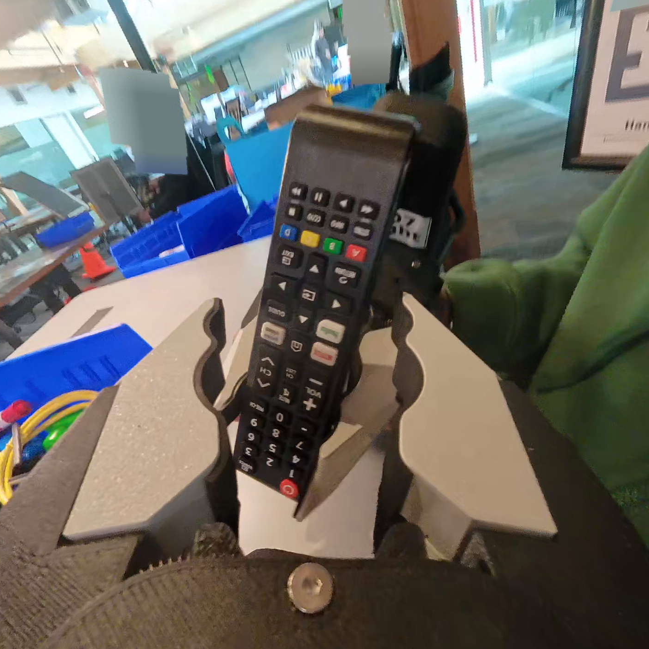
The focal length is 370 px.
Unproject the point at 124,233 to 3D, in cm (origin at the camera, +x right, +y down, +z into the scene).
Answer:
(-268.0, -120.7, 485.4)

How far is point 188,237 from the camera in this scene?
29.91 inches

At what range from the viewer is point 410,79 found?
3.647ft

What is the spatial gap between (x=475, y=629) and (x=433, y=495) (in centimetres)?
2.1

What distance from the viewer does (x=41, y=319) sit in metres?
2.604

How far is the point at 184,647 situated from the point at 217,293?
0.573 m

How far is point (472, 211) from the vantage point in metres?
1.805

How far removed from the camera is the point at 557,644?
0.045 m

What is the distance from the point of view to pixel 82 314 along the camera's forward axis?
2.374 feet

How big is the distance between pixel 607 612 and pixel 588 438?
213 millimetres

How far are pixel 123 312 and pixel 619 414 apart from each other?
2.279ft

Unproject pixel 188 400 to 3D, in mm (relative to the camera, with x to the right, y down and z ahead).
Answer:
(-32, 18, 84)

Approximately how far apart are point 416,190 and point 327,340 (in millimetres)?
94

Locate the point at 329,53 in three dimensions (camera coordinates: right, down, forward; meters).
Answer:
(0.031, -2.896, 4.085)

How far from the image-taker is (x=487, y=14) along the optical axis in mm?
4423

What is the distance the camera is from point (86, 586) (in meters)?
0.051

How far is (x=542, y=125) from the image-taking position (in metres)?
3.350
